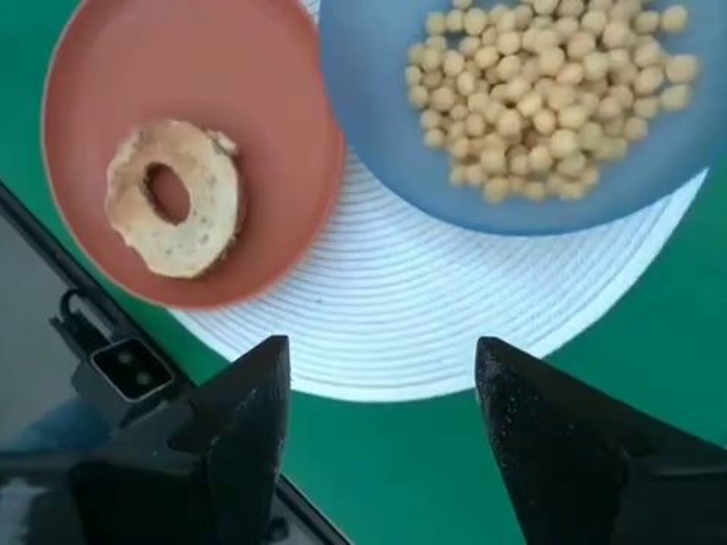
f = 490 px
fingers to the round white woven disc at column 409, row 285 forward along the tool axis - 167 mm
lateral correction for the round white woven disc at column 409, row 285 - right
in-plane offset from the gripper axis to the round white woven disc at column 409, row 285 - right by 32 mm, then down by 50 mm
